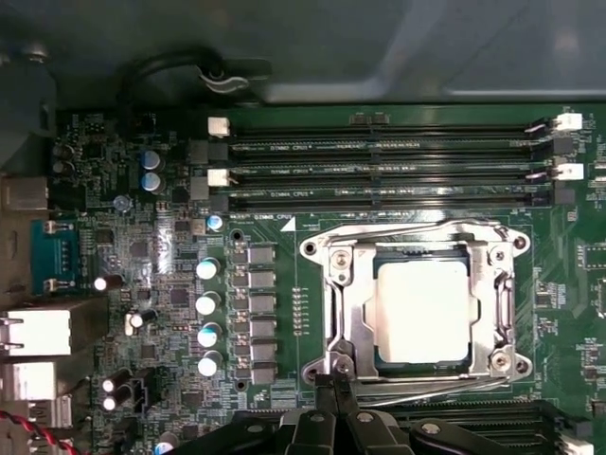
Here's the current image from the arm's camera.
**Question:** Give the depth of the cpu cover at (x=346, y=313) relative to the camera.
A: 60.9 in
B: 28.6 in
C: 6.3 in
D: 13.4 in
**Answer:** C

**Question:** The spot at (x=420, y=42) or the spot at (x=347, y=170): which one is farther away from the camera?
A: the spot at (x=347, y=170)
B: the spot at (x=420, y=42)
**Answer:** A

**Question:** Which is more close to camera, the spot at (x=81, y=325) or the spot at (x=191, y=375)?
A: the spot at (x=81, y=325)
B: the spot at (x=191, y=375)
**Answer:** A

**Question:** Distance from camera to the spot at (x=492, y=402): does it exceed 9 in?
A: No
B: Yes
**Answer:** A

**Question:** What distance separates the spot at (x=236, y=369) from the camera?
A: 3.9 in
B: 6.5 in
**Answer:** B

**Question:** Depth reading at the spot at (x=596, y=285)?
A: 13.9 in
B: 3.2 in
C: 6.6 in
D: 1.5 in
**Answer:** C

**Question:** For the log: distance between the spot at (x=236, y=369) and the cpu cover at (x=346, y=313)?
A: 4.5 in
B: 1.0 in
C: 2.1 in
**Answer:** C

